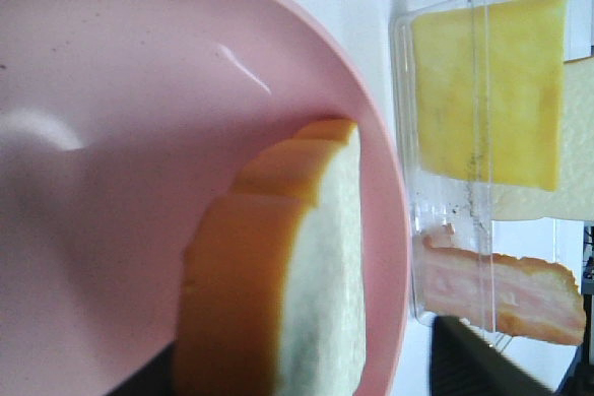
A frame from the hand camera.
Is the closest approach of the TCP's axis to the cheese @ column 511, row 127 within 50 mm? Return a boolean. False
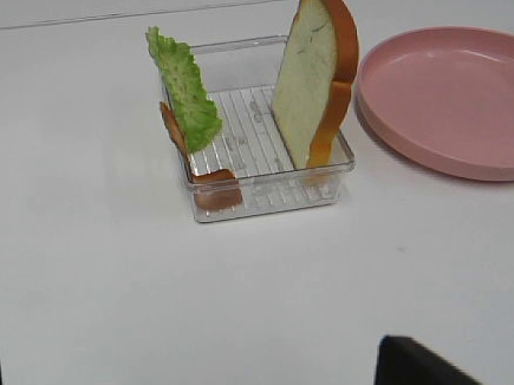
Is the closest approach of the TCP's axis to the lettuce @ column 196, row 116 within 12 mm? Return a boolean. False
